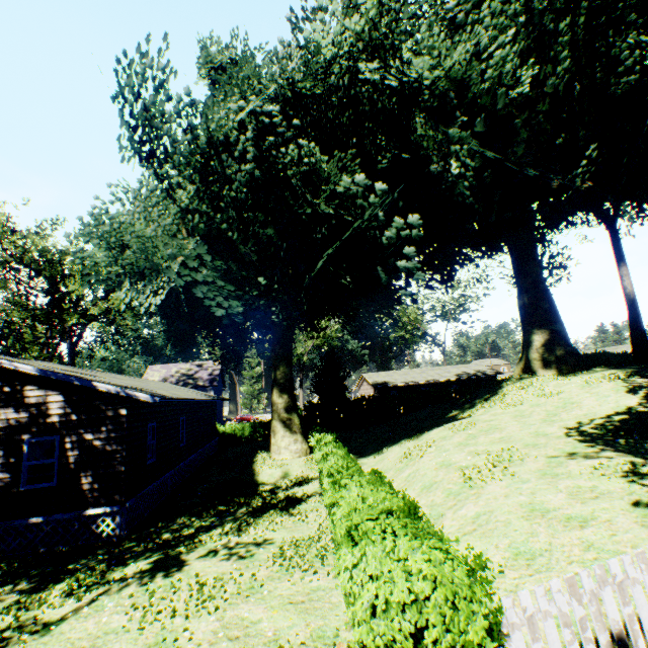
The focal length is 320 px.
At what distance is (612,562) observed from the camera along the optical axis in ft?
11.9

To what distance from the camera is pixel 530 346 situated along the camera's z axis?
20.7 meters

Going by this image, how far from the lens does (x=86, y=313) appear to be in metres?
29.7

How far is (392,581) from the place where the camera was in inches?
135

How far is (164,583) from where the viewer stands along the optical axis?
7.76 m

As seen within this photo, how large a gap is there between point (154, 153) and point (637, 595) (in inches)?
615

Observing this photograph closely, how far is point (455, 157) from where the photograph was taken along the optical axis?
16812 millimetres

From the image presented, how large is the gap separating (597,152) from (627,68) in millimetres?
6950

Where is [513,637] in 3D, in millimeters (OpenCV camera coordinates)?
(1923, 3174, 3281)

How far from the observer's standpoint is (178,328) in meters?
24.6

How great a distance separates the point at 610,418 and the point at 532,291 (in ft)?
34.3

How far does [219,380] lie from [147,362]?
115 ft

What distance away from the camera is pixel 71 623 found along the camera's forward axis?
661 cm

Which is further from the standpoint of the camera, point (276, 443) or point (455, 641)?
point (276, 443)

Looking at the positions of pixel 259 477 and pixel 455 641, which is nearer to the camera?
pixel 455 641

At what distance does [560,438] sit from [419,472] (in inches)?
197

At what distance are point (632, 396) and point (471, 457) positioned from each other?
330 inches

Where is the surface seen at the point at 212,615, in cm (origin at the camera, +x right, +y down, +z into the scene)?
(-222, 577, 642)

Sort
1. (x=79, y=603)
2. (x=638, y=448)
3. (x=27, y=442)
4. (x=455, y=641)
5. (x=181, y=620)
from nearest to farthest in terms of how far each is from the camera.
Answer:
(x=455, y=641) < (x=181, y=620) < (x=79, y=603) < (x=638, y=448) < (x=27, y=442)

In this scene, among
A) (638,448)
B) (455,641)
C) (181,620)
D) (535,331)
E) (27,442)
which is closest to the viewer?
(455,641)

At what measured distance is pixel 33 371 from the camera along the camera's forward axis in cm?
1095

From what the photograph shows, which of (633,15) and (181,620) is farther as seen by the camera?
(633,15)

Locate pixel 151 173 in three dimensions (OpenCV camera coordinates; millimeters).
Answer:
(-7705, -6711, 14461)
